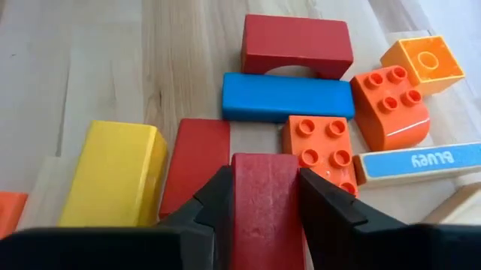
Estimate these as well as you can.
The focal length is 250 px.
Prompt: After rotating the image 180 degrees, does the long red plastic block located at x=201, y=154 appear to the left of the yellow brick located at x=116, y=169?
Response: Yes

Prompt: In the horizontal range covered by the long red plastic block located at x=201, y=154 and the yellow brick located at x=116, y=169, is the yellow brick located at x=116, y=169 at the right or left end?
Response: Left

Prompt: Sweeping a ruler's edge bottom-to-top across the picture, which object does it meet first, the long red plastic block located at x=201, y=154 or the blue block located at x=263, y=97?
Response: The long red plastic block

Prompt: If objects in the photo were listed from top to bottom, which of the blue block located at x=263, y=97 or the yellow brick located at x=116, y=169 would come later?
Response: The yellow brick

